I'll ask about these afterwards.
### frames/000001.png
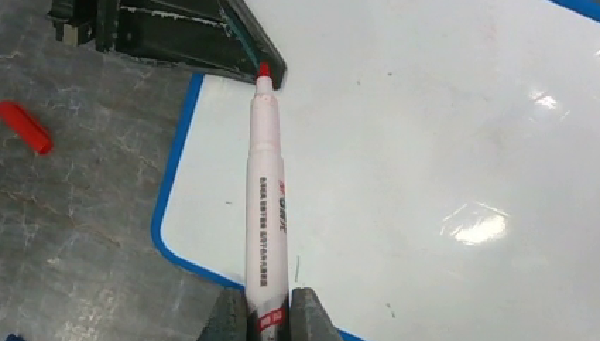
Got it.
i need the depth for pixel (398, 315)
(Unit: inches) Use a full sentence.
Pixel (398, 315) sits 13.6 inches from the camera.
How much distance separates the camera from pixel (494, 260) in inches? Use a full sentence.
Looking through the camera, pixel (494, 260) is about 12.5 inches away.
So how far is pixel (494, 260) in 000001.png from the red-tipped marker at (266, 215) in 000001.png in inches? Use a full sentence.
Taking depth into account, pixel (494, 260) in 000001.png and the red-tipped marker at (266, 215) in 000001.png are 8.1 inches apart.
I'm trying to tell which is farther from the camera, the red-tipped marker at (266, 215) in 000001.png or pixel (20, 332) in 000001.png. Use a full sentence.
From the camera's viewpoint, the farther of the red-tipped marker at (266, 215) in 000001.png and pixel (20, 332) in 000001.png is pixel (20, 332) in 000001.png.
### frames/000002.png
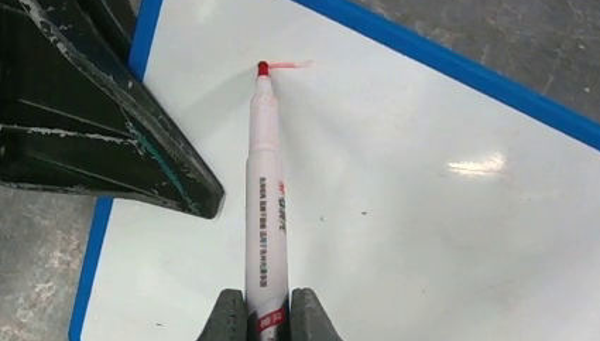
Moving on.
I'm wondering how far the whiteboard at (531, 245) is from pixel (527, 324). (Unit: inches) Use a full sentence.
The direct distance between pixel (527, 324) and the whiteboard at (531, 245) works out to 1.4 inches.
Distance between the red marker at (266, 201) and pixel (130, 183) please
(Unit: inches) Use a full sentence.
The vector from the red marker at (266, 201) to pixel (130, 183) has a length of 3.1 inches.
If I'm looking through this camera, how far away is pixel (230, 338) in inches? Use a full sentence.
Pixel (230, 338) lies at roughly 4.1 inches from the camera.
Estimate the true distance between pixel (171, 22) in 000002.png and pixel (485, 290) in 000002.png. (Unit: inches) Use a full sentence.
The Euclidean distance from pixel (171, 22) in 000002.png to pixel (485, 290) in 000002.png measures 5.5 inches.
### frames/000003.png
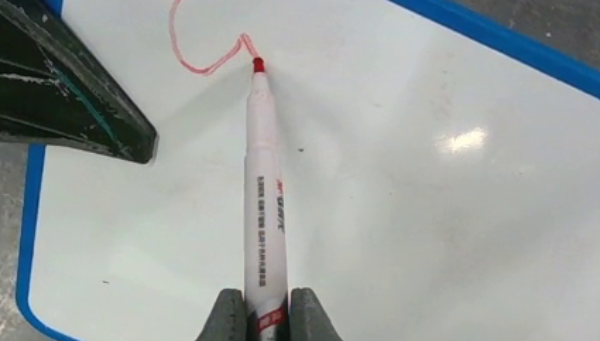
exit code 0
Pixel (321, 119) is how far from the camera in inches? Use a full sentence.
The depth of pixel (321, 119) is 7.7 inches.
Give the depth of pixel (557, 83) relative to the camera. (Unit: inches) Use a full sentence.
Along the camera's viewing axis, pixel (557, 83) is 6.9 inches out.
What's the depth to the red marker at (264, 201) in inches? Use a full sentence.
In camera coordinates, the red marker at (264, 201) has a depth of 5.9 inches.
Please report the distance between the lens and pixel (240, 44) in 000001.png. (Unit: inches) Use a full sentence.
The picture puts pixel (240, 44) in 000001.png at a depth of 11.4 inches.
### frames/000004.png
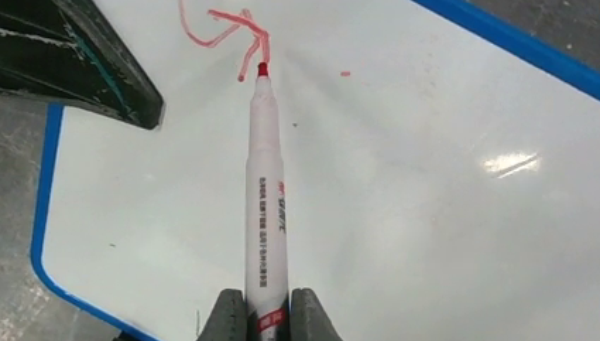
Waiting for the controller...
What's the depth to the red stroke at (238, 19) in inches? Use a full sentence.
The red stroke at (238, 19) appears at a camera distance of 7.9 inches.
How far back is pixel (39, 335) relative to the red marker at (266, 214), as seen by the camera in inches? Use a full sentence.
With the red marker at (266, 214) set to zero depth, pixel (39, 335) sits at 6.4 inches.
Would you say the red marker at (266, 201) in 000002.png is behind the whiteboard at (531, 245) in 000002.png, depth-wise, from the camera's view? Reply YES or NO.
NO
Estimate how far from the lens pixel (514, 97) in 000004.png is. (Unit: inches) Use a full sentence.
The z-distance from the camera to pixel (514, 97) in 000004.png is 7.5 inches.
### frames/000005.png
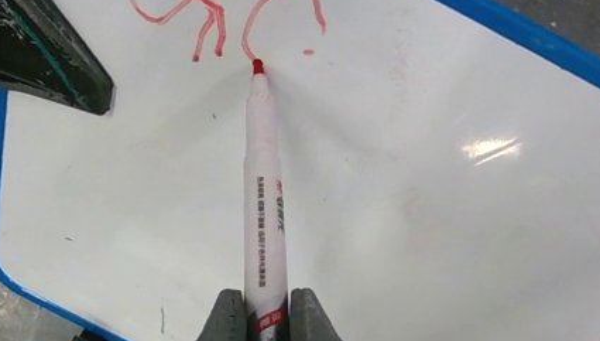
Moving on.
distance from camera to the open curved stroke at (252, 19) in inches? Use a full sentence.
The open curved stroke at (252, 19) appears at a camera distance of 7.2 inches.
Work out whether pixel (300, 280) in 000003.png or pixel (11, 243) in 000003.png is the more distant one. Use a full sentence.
From the camera's viewpoint, the farther of pixel (300, 280) in 000003.png and pixel (11, 243) in 000003.png is pixel (11, 243) in 000003.png.
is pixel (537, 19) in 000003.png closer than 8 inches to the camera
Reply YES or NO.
NO
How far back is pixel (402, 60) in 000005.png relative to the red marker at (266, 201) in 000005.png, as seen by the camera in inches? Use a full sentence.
The offset in depth of pixel (402, 60) in 000005.png relative to the red marker at (266, 201) in 000005.png is 1.0 inches.
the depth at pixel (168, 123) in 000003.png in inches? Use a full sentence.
Along the camera's viewing axis, pixel (168, 123) in 000003.png is 8.0 inches out.
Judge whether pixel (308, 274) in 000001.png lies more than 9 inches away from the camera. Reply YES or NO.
YES
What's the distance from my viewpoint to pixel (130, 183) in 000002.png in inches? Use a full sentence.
Pixel (130, 183) in 000002.png has a depth from the camera of 8.3 inches.
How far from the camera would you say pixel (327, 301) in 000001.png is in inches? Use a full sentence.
Pixel (327, 301) in 000001.png appears at a camera distance of 13.8 inches.
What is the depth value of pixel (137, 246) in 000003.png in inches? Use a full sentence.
The distance from the camera to pixel (137, 246) in 000003.png is 9.4 inches.
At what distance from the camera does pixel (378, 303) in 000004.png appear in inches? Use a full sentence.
The depth of pixel (378, 303) in 000004.png is 9.7 inches.
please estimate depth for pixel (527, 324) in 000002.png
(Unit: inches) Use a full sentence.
The distance between the lens and pixel (527, 324) in 000002.png is 8.6 inches.
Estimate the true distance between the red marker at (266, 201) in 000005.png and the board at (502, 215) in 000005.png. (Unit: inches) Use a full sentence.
Measured in 3D, the distance from the red marker at (266, 201) in 000005.png to the board at (502, 215) in 000005.png is 3.5 inches.
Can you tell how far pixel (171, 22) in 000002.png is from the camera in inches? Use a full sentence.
Pixel (171, 22) in 000002.png lies at roughly 7.2 inches from the camera.
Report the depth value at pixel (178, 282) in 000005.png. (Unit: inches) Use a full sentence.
In camera coordinates, pixel (178, 282) in 000005.png has a depth of 10.1 inches.
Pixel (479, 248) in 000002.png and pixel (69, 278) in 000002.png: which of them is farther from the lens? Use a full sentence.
Ranking pixel (479, 248) in 000002.png and pixel (69, 278) in 000002.png by depth, the farther comes out as pixel (69, 278) in 000002.png.
